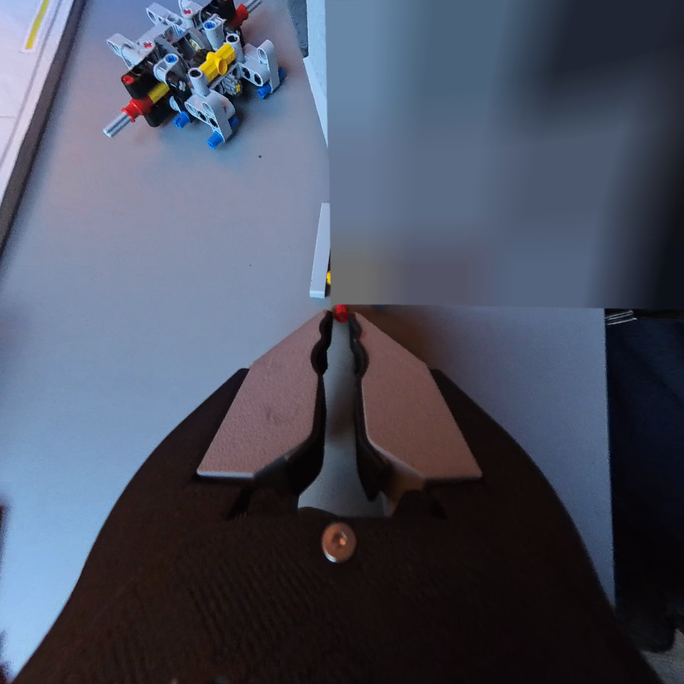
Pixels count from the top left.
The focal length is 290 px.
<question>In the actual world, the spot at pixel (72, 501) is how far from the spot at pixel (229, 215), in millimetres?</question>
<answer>Approx. 164mm.</answer>
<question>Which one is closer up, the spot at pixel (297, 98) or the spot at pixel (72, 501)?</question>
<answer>The spot at pixel (72, 501).</answer>
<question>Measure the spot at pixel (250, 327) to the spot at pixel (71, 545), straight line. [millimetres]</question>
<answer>Approx. 127mm.</answer>
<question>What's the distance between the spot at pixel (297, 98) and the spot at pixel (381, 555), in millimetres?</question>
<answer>Approx. 238mm.</answer>
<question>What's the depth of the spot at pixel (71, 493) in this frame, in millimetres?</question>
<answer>Approx. 135mm.</answer>
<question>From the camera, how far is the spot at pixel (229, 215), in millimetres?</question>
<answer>Approx. 167mm.</answer>
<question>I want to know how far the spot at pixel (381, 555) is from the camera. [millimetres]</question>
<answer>Approx. 48mm.</answer>
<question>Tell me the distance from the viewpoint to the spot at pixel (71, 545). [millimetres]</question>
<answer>Approx. 131mm.</answer>
